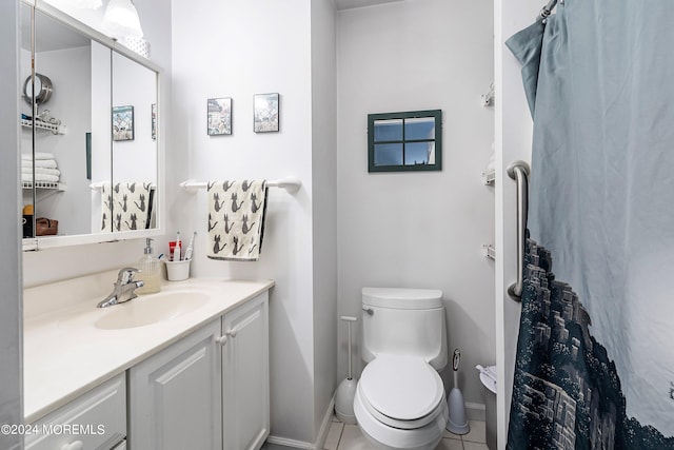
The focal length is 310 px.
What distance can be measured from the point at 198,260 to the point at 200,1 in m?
1.35

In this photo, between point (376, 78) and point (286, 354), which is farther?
point (376, 78)

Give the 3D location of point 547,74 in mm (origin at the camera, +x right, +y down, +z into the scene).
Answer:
(505, -362, 742)

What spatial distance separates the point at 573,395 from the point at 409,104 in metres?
1.63

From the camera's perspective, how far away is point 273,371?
1.54 meters

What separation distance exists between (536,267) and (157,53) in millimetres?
1859

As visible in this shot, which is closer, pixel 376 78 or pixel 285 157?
pixel 285 157

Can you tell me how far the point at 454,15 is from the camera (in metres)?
1.80

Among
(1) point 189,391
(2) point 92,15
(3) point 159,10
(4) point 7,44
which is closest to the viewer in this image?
(4) point 7,44

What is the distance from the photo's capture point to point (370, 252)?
1930 millimetres

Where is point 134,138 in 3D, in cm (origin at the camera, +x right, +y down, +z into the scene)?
(-90, -38, 137)

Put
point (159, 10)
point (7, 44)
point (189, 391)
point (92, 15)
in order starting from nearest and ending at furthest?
point (7, 44)
point (189, 391)
point (92, 15)
point (159, 10)

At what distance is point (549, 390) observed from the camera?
2.37 ft

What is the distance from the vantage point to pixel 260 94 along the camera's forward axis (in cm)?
153

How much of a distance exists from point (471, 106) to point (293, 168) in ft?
3.64

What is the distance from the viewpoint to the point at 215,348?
1095mm

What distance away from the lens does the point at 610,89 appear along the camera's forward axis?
0.56m

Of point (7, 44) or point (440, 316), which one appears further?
point (440, 316)

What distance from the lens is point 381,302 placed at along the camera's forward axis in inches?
66.6

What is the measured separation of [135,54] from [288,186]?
0.86 metres

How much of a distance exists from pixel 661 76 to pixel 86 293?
167 centimetres

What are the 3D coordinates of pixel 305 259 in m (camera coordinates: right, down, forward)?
(-0.15, 0.17, 1.50)

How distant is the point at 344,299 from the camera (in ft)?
6.44
